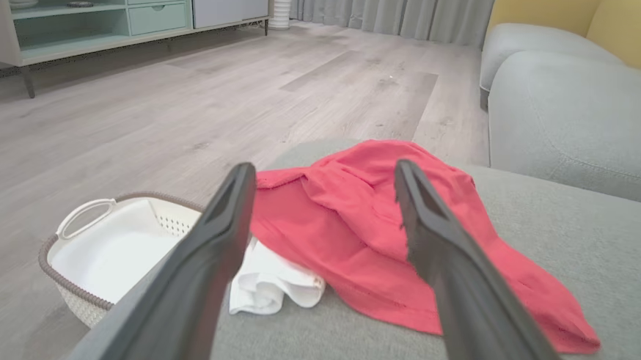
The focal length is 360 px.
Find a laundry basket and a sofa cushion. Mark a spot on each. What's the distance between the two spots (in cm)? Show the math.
Laundry basket: pixel (96, 259), depth ≈ 62.9 cm
Sofa cushion: pixel (598, 130), depth ≈ 68.0 cm
Offset in the image plane ≈ 96.6 cm
Depth offset = 68.0 − 62.9 = 5.1 cm
Distance = √(offset in the image plane² + depth offset²) = √(96.6² + 5.1²) = 96.7 cm
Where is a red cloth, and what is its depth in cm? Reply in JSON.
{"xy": [327, 212], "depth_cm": 28.8}
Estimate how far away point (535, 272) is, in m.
0.276
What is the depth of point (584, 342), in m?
0.232
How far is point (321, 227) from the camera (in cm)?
28.3
